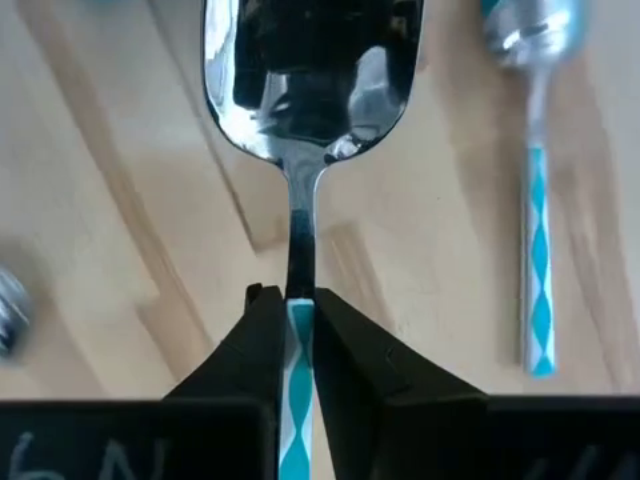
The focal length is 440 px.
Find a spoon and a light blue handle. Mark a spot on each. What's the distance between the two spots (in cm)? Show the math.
Spoon: pixel (310, 64), depth ≈ 8.3 cm
Light blue handle: pixel (538, 299), depth ≈ 18.1 cm
Gap across the image ≈ 12.1 cm
Depth gap = 18.1 - 8.3 = 9.8 cm
Total distance = √(gap across the image² + depth gap²) = √(12.1² + 9.8²) = 15.6 cm
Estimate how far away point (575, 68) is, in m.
0.165
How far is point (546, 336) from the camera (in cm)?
18.4
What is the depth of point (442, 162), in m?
0.173
